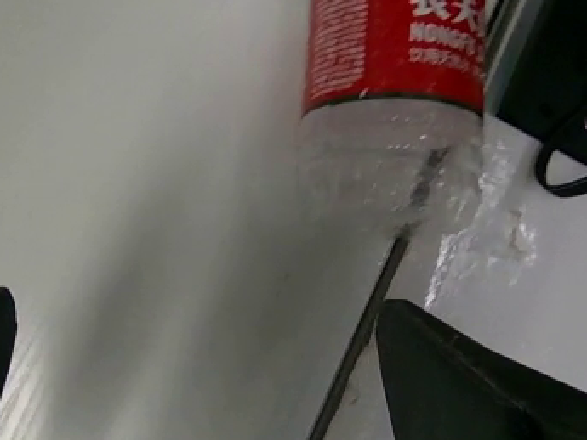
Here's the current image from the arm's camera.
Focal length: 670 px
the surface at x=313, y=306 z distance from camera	26cm
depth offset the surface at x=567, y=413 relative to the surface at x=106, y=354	-15cm
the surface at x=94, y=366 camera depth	24cm
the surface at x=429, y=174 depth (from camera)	22cm
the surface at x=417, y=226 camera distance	25cm
